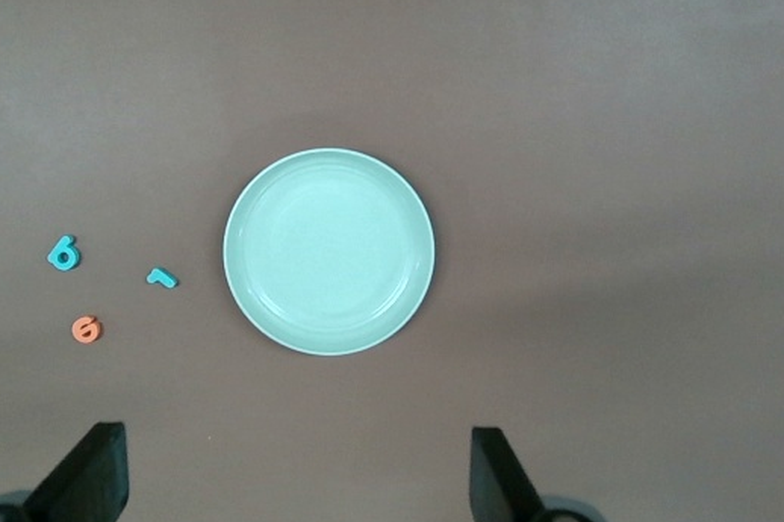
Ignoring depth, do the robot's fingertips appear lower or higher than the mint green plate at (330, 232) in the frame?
lower

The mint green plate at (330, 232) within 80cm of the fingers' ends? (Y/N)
Y

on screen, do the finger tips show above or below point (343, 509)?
above

